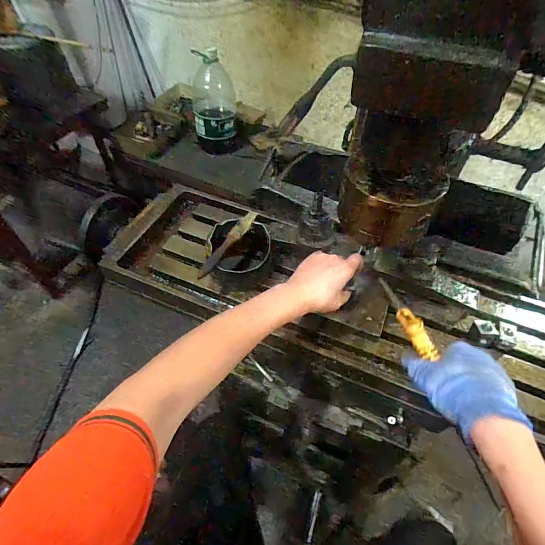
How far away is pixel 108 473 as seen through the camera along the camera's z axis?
0.241 m

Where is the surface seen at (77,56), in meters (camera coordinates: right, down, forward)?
(-0.896, -0.993, 1.690)

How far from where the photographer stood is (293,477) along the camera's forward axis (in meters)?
0.596

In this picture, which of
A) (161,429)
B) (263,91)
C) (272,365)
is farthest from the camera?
(263,91)

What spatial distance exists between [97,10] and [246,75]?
0.722m

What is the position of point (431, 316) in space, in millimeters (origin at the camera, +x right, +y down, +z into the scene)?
(247, 69, 539)

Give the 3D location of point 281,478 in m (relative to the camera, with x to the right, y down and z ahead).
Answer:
(0.016, 0.358, 0.598)

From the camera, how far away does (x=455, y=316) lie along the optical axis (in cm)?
53.6

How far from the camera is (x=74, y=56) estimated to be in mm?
1673

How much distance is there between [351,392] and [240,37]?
156.2 cm

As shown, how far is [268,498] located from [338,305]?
1.217 feet

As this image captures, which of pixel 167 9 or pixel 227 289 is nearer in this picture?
pixel 227 289

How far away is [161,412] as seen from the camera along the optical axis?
0.941 feet

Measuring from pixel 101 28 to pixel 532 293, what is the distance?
203.8cm

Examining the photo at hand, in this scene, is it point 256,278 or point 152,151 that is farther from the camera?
point 152,151

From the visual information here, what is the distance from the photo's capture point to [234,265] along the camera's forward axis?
1.853 ft

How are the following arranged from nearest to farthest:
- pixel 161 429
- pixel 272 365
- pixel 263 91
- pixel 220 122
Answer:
pixel 161 429, pixel 272 365, pixel 220 122, pixel 263 91

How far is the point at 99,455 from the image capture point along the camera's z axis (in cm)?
24.4

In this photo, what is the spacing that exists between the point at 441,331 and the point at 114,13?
6.611 ft

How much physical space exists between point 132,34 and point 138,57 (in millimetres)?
101

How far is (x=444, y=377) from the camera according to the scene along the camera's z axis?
0.346 m

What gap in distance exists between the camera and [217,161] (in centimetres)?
170.2

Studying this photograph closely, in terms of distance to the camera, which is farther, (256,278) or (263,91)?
(263,91)
